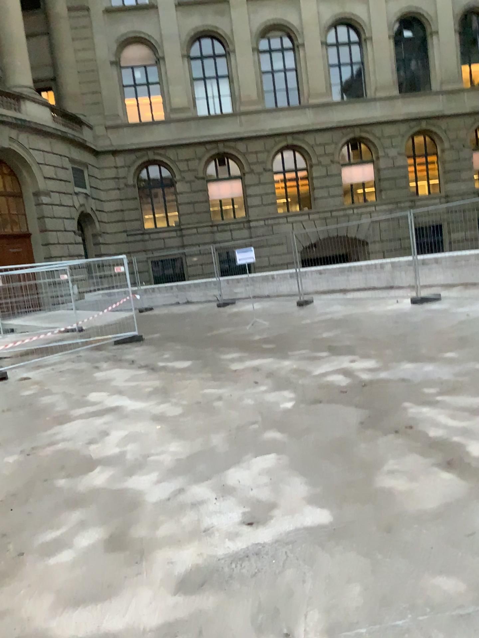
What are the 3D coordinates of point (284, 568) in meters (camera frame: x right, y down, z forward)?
(0.21, 1.18, 2.44)

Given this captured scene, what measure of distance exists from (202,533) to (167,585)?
45cm

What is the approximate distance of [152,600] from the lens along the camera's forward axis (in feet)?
7.64

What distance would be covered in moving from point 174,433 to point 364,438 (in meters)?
1.72

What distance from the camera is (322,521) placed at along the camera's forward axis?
2.83 m

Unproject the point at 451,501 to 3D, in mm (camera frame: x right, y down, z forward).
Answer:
(1152, 1022, 2861)

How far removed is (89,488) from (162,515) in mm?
835

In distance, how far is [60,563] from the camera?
108 inches

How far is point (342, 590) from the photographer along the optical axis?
2.22 metres

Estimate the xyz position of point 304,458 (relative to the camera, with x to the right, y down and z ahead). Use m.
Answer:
(0.47, 1.04, 3.76)

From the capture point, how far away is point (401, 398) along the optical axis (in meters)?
4.78

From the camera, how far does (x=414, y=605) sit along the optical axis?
2.07 m

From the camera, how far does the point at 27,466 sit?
4.38 m

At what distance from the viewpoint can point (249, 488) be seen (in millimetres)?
3371

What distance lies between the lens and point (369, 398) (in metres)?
4.95
